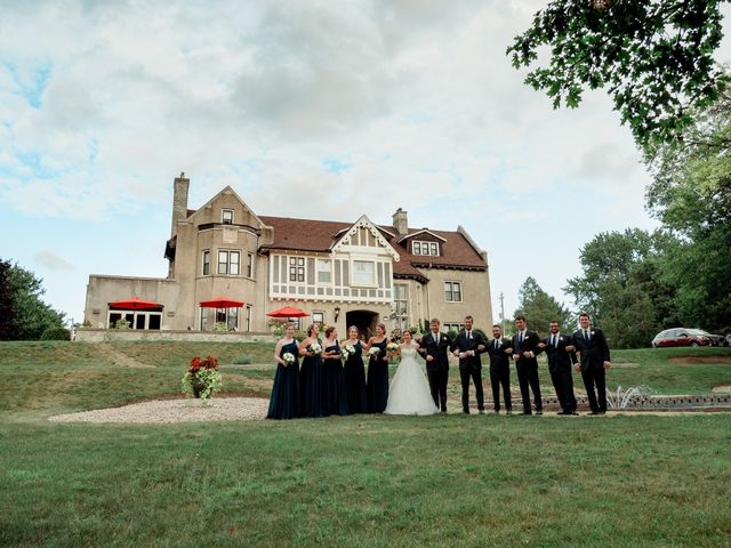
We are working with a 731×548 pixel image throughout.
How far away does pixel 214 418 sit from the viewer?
45.2ft

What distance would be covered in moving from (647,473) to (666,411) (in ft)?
27.5

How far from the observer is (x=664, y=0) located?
7344 mm

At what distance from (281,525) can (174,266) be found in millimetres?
36901

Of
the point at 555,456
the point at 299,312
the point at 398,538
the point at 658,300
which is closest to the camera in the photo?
the point at 398,538

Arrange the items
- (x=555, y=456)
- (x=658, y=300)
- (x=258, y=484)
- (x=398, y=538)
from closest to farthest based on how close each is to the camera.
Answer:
(x=398, y=538), (x=258, y=484), (x=555, y=456), (x=658, y=300)

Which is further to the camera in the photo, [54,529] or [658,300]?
[658,300]

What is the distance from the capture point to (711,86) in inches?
301

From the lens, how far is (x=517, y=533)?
4332mm

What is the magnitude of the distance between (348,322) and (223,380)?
891 inches

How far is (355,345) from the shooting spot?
546 inches

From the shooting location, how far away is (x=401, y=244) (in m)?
48.0

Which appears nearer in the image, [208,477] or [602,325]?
[208,477]

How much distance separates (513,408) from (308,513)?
11552 mm

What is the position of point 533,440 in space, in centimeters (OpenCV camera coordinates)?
(248, 245, 830)

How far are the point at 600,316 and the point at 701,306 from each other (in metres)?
44.0

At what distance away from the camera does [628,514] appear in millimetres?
4695

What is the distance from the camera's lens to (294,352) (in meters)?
13.2

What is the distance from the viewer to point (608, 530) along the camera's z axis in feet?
14.1

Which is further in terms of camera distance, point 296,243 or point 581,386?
point 296,243

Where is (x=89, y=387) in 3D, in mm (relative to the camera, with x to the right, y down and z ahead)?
(-9025, 3719, 18422)

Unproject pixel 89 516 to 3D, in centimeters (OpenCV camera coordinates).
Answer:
(-242, 213, 493)

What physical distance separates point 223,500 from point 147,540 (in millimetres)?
1038
